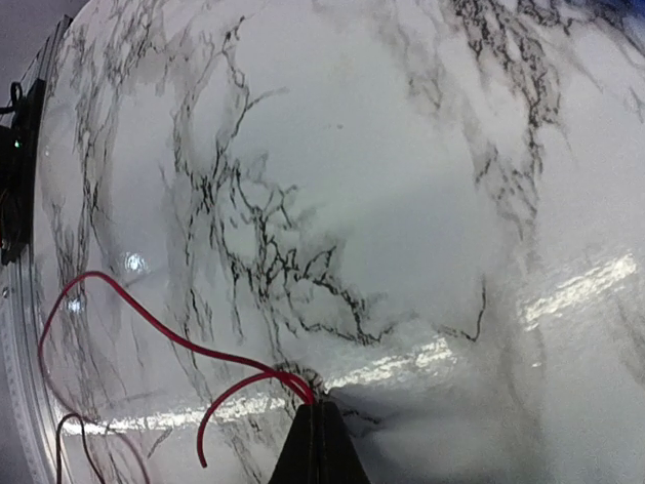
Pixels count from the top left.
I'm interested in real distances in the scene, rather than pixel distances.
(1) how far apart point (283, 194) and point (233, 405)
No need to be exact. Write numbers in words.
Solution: seventy-five millimetres
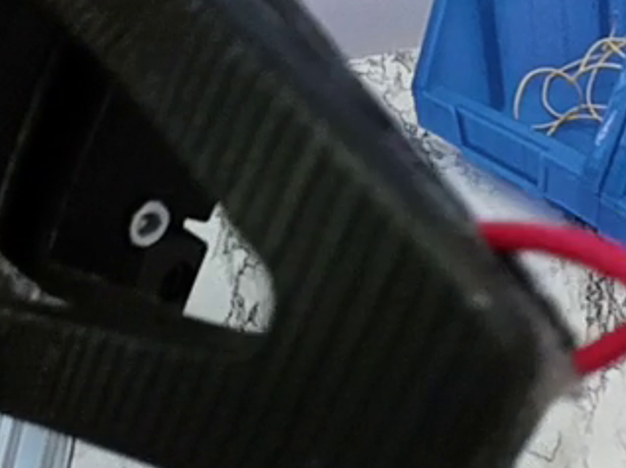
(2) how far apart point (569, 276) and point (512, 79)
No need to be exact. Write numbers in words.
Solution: one hundred seventy-one millimetres
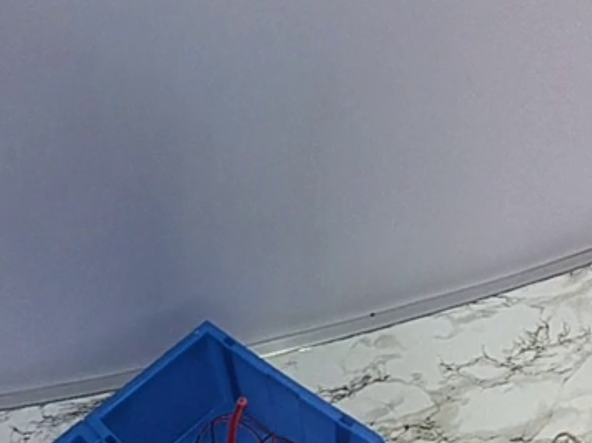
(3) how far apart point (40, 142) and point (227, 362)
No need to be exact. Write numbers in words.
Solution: two hundred sixty-four millimetres
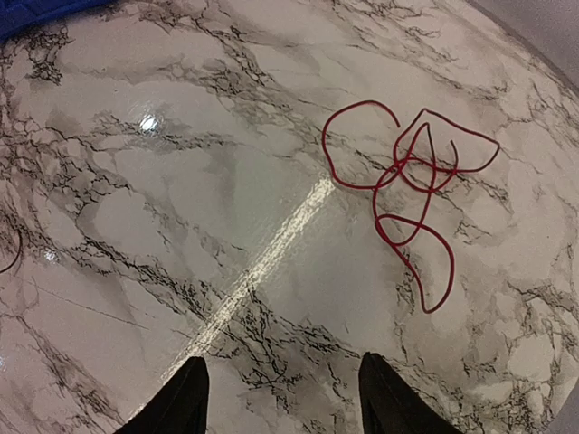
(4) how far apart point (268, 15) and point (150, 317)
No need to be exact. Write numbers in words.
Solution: two hundred fifty-four millimetres
